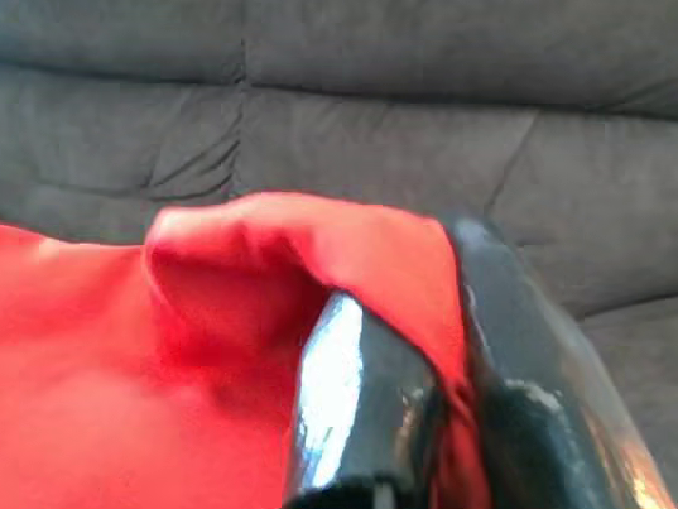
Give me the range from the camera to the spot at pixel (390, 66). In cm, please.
~63cm

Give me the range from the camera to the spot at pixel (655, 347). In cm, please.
~52cm

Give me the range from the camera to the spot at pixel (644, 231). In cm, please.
~57cm

